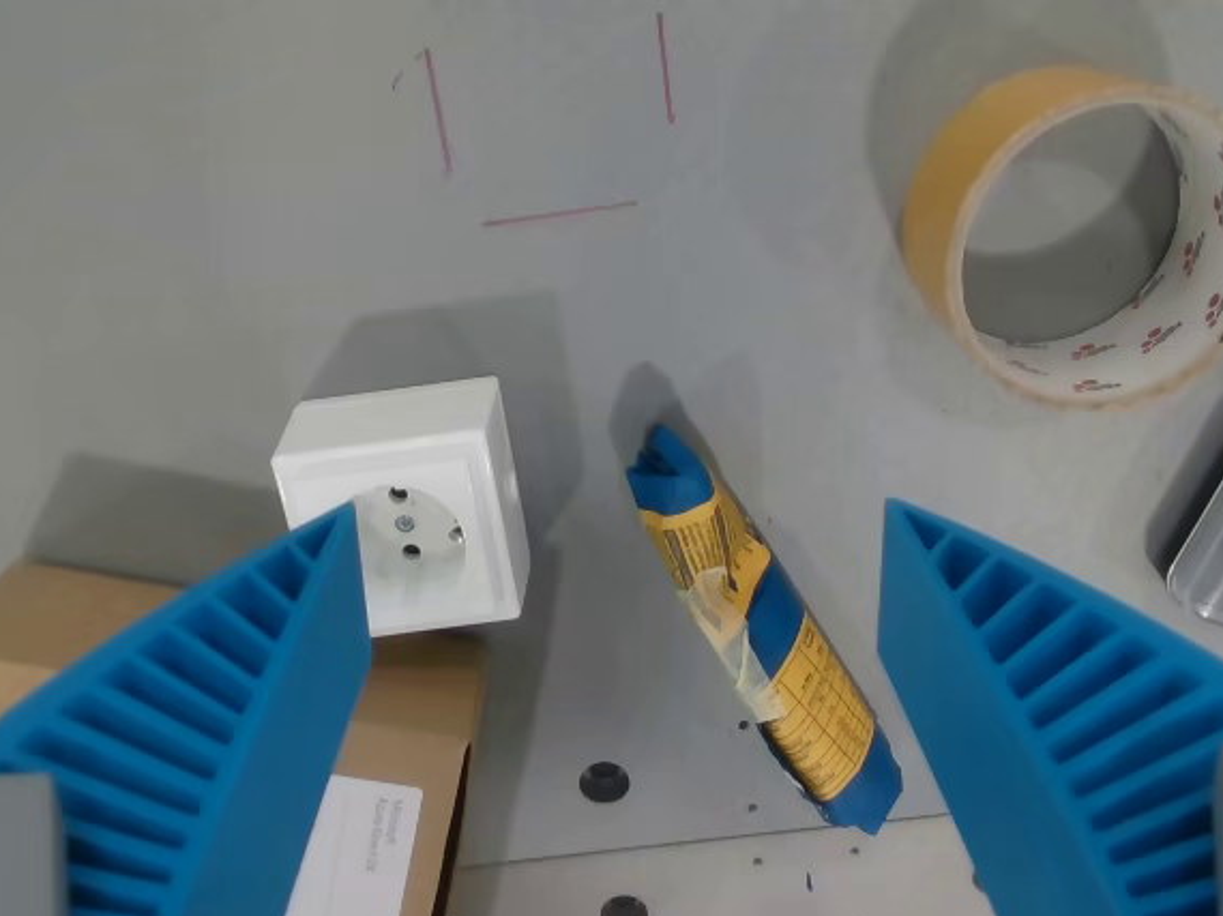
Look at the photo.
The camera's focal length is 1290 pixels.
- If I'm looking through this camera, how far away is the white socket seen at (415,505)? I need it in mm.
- about 379 mm
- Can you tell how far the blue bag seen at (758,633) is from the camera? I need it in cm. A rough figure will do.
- about 41 cm
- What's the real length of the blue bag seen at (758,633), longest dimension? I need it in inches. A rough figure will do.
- about 6 in
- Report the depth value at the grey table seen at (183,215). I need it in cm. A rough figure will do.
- about 37 cm
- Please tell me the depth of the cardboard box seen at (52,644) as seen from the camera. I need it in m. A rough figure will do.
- about 0.38 m
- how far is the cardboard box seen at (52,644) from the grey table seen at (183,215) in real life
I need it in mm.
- about 131 mm
